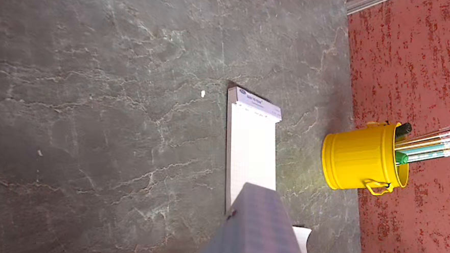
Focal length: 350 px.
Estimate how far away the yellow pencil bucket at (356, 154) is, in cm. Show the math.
Actual size ≈ 11.1 cm
Edge pixels: (323, 168), (394, 155)
Apparent size = √((394 - 323)² + (168 - 155)²) = 72 px
Depth = focal length · actual size / apparent size = 350 · 11.1 / 72 = 54.0 cm
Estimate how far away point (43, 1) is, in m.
0.23
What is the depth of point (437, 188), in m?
0.68
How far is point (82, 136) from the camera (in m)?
0.25
